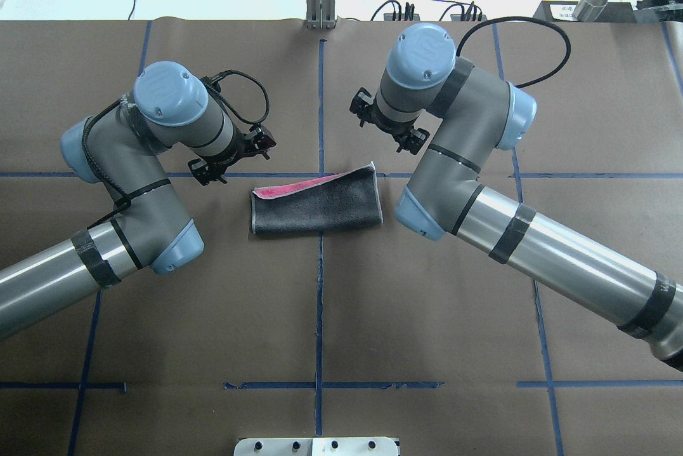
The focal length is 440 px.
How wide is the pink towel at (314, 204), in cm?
10.8
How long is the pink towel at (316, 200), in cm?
25.1
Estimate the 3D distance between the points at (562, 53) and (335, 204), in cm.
64.7
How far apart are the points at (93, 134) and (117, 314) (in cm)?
38.0
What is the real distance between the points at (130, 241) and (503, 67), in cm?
86.2
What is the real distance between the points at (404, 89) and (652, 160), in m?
0.66
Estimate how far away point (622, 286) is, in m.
0.49
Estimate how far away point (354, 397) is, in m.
0.74
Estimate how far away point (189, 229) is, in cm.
58.8
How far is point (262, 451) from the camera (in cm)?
70.6
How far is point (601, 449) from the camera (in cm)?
72.8
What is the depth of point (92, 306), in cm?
79.9
